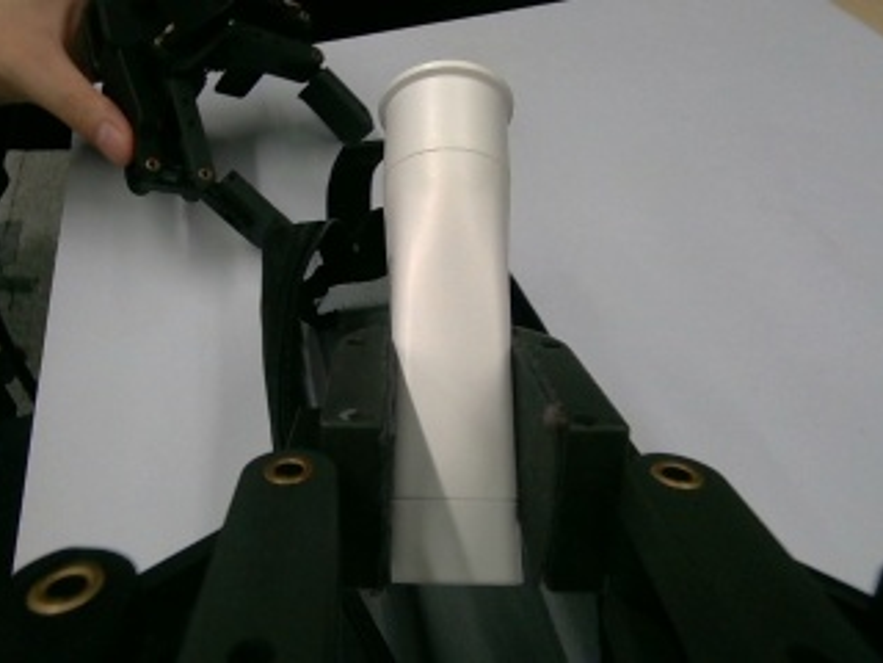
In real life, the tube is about 9.1 centimeters long.
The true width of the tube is 1.9 centimeters.
